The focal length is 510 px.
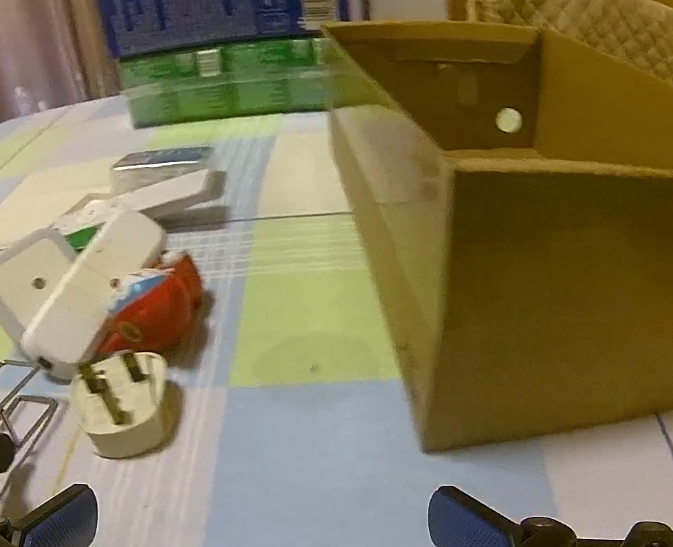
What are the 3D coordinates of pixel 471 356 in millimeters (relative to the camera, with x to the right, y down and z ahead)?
(49, 28, 180)

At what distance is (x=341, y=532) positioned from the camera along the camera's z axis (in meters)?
0.182

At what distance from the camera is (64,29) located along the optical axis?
4.366 feet

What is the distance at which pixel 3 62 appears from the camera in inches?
53.70

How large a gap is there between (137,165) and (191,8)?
235 millimetres

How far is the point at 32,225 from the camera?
413mm

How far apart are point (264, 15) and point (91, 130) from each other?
0.915 ft

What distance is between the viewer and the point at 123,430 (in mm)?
201

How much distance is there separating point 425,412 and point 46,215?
39.7 centimetres

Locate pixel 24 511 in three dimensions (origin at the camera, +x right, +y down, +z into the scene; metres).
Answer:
(-0.140, 0.104, 0.182)

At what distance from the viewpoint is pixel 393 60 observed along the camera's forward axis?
42.7cm

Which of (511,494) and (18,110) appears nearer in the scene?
(511,494)

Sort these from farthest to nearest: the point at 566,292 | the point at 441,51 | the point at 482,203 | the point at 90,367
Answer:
the point at 441,51, the point at 90,367, the point at 566,292, the point at 482,203

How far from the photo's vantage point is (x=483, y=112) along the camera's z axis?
0.465m

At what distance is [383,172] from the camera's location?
233 mm

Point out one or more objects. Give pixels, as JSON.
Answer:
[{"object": "wire rack", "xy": [17, 414]}]

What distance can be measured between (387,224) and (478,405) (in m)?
0.093

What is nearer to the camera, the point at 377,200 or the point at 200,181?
the point at 377,200
